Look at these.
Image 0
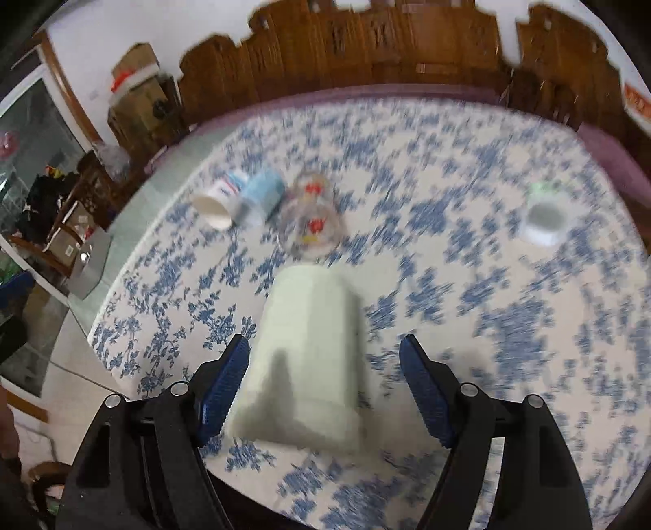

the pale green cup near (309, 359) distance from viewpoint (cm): 15.1
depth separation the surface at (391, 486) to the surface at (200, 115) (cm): 131.3
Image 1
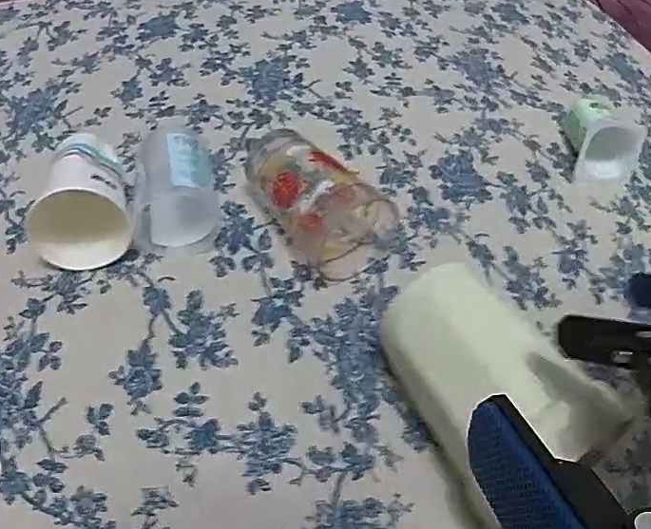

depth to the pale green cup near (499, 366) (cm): 27.4
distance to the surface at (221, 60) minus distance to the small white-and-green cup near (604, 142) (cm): 10.1
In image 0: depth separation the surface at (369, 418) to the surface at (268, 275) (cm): 11.0
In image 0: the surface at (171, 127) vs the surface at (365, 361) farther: surface at (171, 127)
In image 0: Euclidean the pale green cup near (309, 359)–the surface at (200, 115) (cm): 203.2
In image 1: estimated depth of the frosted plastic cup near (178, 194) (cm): 36.6
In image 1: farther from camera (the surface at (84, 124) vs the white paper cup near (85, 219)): surface at (84, 124)
